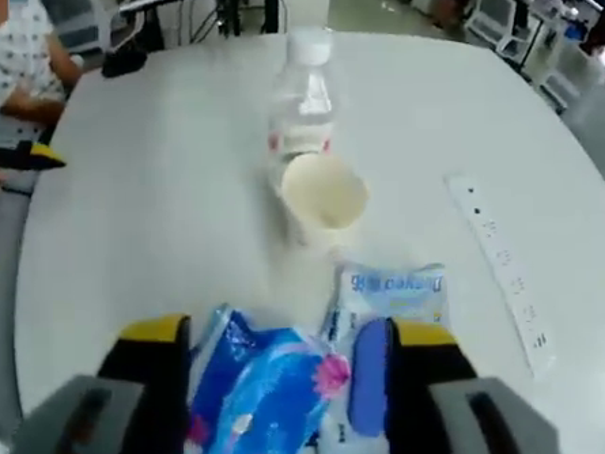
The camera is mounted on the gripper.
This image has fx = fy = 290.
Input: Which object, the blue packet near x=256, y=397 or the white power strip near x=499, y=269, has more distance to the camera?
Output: That's the white power strip.
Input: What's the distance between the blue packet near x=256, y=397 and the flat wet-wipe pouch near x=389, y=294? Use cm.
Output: Roughly 14.6 cm.
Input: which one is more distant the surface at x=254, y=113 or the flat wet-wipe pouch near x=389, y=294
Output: The surface at x=254, y=113 is further away.
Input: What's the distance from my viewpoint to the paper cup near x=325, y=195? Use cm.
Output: About 22.5 cm from the camera.
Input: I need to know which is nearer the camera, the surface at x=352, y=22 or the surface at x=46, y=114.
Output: The surface at x=46, y=114 is nearer.
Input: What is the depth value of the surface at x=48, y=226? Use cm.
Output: 25.3 cm.
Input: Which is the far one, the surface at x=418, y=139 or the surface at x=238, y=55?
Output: The surface at x=238, y=55 is further.
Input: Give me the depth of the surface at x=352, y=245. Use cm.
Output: Approximately 28.7 cm.
